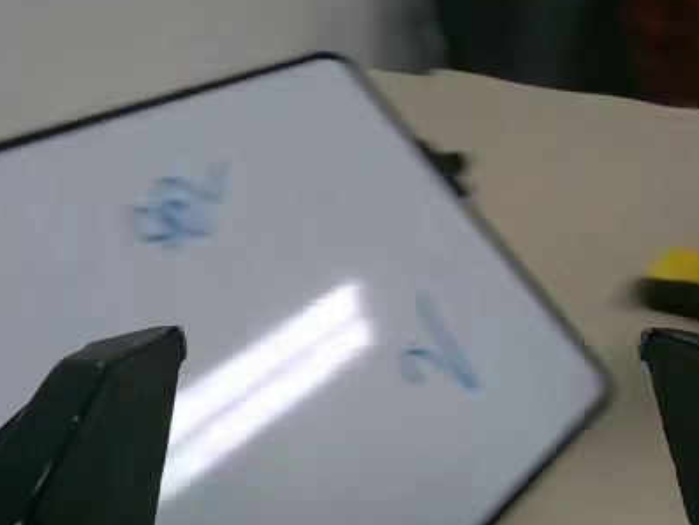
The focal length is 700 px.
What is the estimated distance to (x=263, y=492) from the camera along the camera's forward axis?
207mm

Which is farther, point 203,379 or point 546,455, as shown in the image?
point 546,455

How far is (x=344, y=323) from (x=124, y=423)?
0.175 m

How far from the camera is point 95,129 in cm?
24.6

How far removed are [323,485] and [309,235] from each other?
0.311 feet

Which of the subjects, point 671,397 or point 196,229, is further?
point 196,229

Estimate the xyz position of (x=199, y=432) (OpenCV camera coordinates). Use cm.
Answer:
(-4.5, 5.2, 20.8)

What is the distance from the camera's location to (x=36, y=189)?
225 mm

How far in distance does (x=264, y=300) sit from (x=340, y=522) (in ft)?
0.258

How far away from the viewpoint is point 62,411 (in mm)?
70

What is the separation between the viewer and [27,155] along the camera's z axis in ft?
0.754

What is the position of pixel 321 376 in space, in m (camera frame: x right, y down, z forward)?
(-0.010, 0.039, 0.237)

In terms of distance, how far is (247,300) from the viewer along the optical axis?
0.783 ft

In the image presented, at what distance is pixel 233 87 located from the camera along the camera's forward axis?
286 millimetres

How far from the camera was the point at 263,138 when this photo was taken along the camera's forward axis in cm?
28.0

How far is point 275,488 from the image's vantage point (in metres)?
0.209

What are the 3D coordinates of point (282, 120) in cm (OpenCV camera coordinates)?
(-2.8, -5.8, 29.0)

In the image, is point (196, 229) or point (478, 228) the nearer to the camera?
point (196, 229)

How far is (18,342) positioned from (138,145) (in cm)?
8.6

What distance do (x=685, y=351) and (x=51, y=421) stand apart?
7.9 cm

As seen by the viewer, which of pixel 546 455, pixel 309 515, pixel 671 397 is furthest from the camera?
pixel 546 455

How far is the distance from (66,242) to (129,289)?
0.025 m

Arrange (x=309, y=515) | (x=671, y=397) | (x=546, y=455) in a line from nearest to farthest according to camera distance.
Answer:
1. (x=671, y=397)
2. (x=309, y=515)
3. (x=546, y=455)
